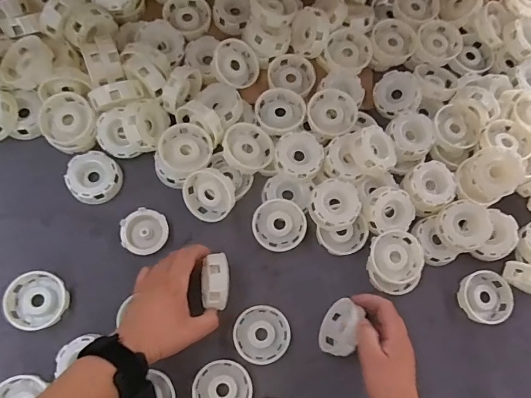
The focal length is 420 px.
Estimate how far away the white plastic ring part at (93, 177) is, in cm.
54.4
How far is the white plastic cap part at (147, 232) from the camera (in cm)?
53.6
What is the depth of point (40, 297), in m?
0.503
